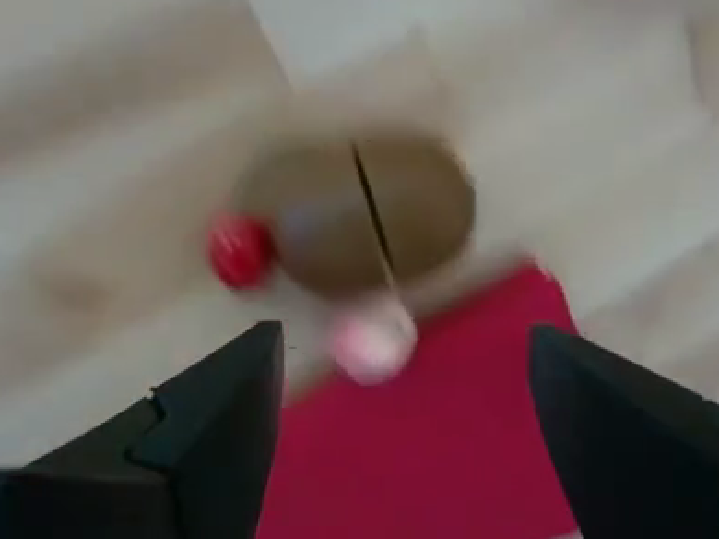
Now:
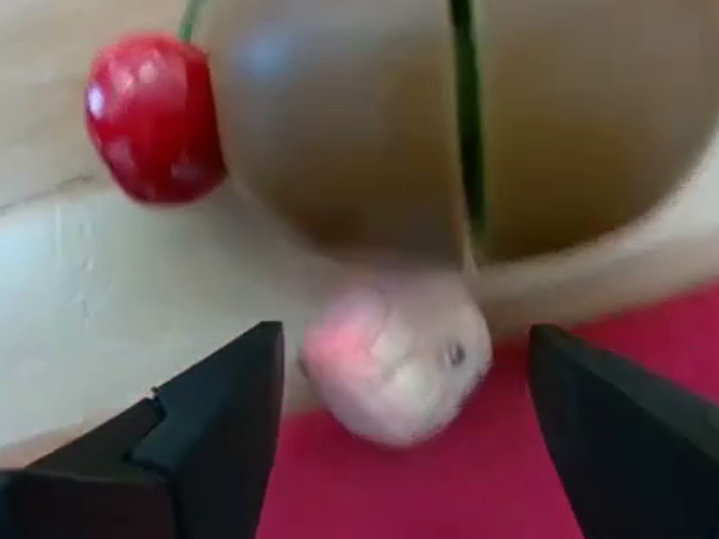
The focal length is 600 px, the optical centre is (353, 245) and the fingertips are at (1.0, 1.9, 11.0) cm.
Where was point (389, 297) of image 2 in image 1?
[365, 311]
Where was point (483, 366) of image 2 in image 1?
[413, 331]
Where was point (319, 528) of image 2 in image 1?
[352, 441]
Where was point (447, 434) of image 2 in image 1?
[408, 369]
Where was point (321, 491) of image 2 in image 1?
[349, 421]
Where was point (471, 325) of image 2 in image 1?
[400, 312]
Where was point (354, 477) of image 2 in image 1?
[364, 409]
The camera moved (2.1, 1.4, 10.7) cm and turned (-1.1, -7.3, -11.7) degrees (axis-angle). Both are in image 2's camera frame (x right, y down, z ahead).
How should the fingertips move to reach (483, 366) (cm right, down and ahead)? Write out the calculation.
Same point in image 1: (413, 331)
Lens distortion: small, but the point shifts too little to triangulate reliably
Depth by eye ≈ 10.2 cm
Right of the camera = (x − centre x) × depth / focal length = (483 − 353) × 10.2 / 600 = 2.2 cm
Down from the camera = (y − centre y) × depth / focal length = (366 − 245) × 10.2 / 600 = 2.1 cm
From the fingertips = (right, down, depth) − fingertips = (2.2, 2.1, 10.2) − (1.0, 1.9, 11.0) = (1.2, 0.2, -0.8) cm
Is that point where the fingertips would close? yes
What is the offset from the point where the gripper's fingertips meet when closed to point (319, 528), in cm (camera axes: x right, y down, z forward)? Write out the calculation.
Same point in image 1: (352, 441)
Lens distortion: small
Without the rotation = (352, 441) rotated by (1.1, 7.3, 11.7) degrees = (389, 433)
Shift in y = 433 − 528 = -95 px
Pixels from centre = 433 − 245 = 188 px
Depth = (focal length × move down − pixels from centre × move ahead) / shift = (600 × 1.4 − 188 × 10.7) / (-95) = (840 − 2011.6) / (-95) = -1171.6 / (-95) = 12.3 cm
Right of the camera = (x − centre x) × depth / focal length = (319 − 353) × 12.3 / 600 = -0.7 cm
Down from the camera = (y − centre y) × depth / focal length = (528 − 245) × 12.3 / 600 = 5.8 cm
From the fingertips = (right, down, depth) − fingertips = (-0.7, 5.8, 12.3) − (1.0, 1.9, 11.0) = (-1.7, 3.9, 1.3) cm
Is that point where the fingertips would close? no
